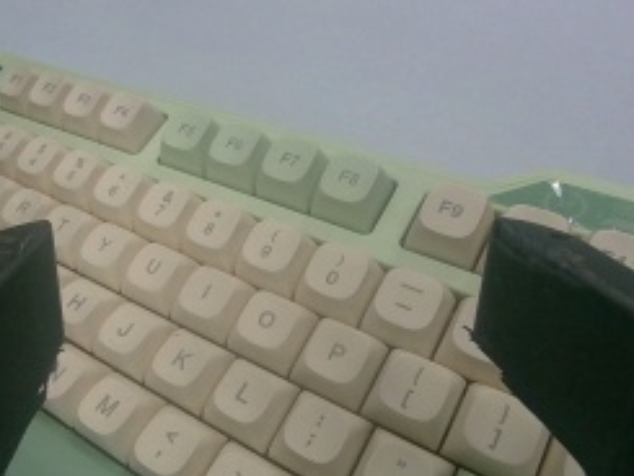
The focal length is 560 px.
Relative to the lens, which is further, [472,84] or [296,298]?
[472,84]

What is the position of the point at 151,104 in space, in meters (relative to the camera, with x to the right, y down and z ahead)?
(-0.058, -0.047, 0.192)

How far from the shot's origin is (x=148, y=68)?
0.878ft

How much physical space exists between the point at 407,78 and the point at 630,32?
0.09 meters

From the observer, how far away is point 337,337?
0.14 m

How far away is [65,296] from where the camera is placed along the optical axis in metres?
0.15

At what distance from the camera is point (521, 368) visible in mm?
88

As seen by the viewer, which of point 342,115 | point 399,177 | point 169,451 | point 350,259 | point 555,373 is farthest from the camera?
point 342,115

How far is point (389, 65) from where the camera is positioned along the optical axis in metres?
0.25

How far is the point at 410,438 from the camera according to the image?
0.12 meters

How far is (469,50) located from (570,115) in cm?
5.3

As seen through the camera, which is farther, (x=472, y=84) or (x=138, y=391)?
(x=472, y=84)

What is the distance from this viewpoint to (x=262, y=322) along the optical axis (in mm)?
140

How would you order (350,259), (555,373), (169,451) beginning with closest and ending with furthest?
(555,373) → (169,451) → (350,259)

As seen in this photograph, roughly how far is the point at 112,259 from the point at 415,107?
136 millimetres

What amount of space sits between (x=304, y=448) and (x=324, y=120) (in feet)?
0.47

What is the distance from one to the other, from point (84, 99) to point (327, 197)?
0.10 metres

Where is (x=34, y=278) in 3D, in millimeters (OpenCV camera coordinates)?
(-43, 6, 80)

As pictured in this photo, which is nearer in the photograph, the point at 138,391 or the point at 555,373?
the point at 555,373

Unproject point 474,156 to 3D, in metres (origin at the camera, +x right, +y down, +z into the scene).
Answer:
(0.055, -0.029, 0.213)

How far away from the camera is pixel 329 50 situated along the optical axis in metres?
0.26

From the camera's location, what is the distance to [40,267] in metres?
0.08

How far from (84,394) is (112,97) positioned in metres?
0.11
